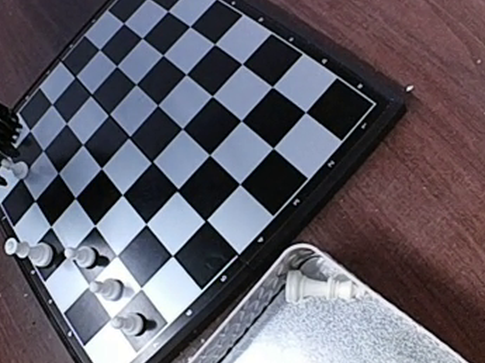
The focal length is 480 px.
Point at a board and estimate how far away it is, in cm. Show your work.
Pixel: (193, 125)
Endpoints: (39, 297), (286, 25)
Span in pixels = √((286 − 39)² + (297 − 25)²) = 367 px
Real span ≈ 27.5 cm
Distance = focal length × real span ÷ span in pixels = 480 × 27.5 ÷ 367 = 36.0 cm
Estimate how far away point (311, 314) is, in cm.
26.9
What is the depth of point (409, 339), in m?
0.238
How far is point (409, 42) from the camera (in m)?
0.302
